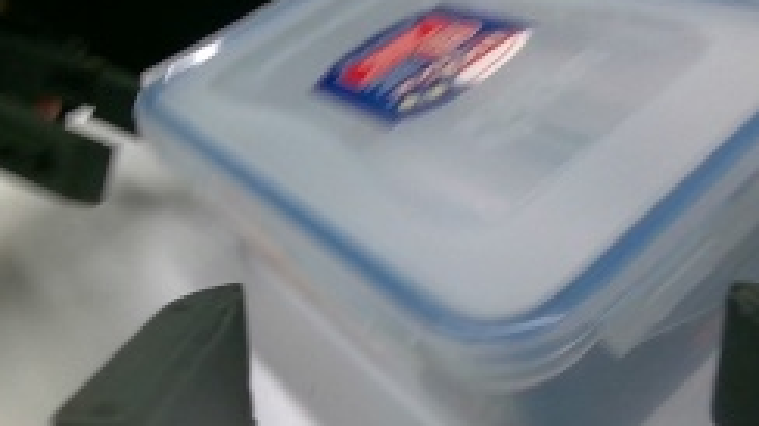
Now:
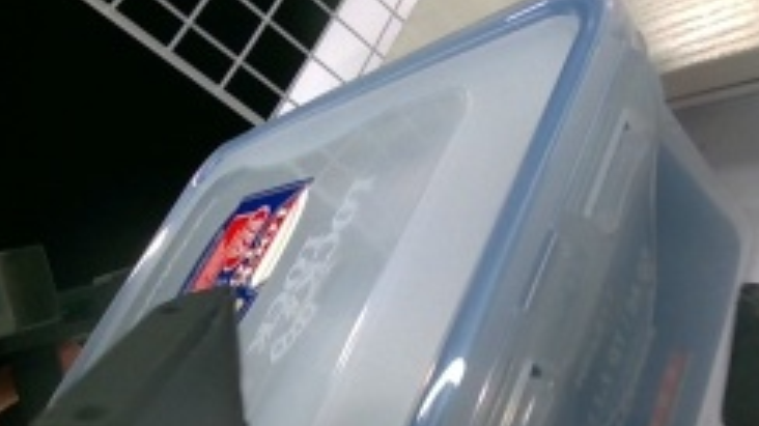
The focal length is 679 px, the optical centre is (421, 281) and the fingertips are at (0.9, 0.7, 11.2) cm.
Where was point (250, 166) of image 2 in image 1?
out of view
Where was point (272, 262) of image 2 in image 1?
[487, 70]
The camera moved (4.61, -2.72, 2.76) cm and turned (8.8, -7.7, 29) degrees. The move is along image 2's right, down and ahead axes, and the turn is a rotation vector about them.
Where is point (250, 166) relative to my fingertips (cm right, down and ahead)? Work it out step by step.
Same point in image 1: out of view, so can't triangulate
Depth ≈ 20.1 cm
Right of the camera = (x - centre x) × depth / focal length = (250 - 421) × 20.1 / 679 = -5.1 cm
Down from the camera = (y - centre y) × depth / focal length = (166 - 281) × 20.1 / 679 = -3.4 cm
From the fingertips = (right, down, depth) - fingertips = (-5.1, -3.4, 20.1) - (0.9, 0.7, 11.2) = (-6.0, -4.1, 8.9) cm
Would the fingertips close on that exact spot? no
